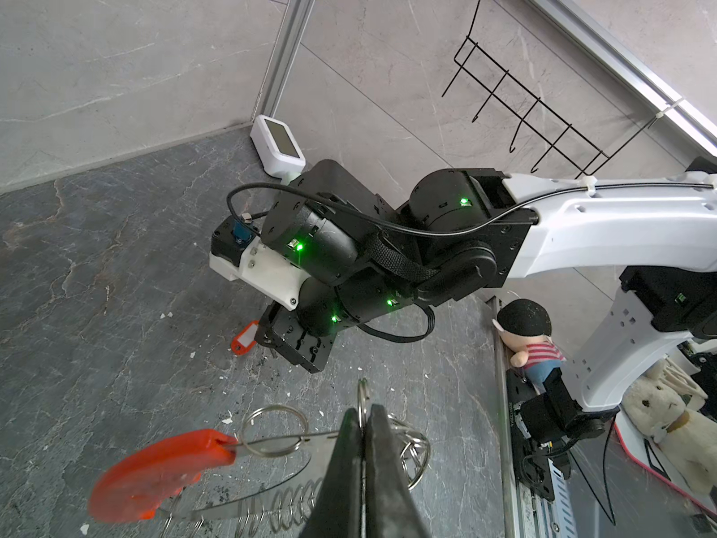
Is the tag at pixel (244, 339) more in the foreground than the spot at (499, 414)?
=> yes
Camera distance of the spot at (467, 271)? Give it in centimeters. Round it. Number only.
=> 20
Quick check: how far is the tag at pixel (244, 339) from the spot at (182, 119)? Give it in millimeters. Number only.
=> 404
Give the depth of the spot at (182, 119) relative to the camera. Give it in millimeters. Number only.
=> 521
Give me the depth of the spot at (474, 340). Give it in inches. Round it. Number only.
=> 24
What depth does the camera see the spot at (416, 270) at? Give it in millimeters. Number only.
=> 207
